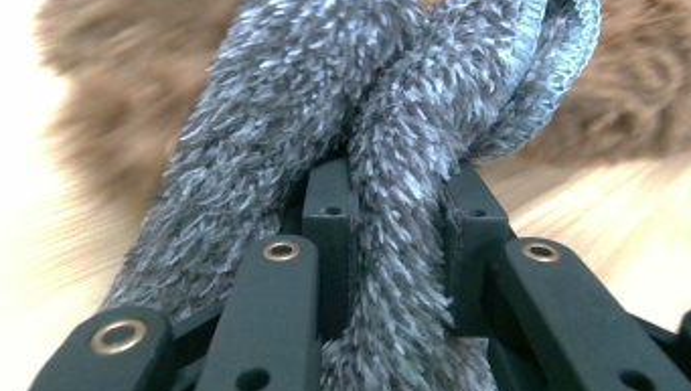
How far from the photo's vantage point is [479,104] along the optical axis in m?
0.098

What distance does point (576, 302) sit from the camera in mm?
61

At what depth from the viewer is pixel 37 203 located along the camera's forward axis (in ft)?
0.562

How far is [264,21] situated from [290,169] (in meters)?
0.033

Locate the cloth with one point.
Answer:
(375, 152)

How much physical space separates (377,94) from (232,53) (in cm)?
3.4

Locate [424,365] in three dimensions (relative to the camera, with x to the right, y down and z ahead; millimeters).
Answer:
(14, 31, 80)

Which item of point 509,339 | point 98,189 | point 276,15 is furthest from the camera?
point 98,189

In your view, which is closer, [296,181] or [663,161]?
[296,181]

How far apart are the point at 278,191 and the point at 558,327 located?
64 mm

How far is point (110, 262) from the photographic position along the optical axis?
0.533ft

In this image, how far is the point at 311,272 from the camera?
70mm

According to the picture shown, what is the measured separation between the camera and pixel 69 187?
0.582ft

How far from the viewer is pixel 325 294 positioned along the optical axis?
0.084 metres

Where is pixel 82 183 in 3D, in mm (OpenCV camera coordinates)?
(-106, -5, 180)

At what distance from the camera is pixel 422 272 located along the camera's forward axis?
0.277 ft

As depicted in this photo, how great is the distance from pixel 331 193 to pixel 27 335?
12.3cm
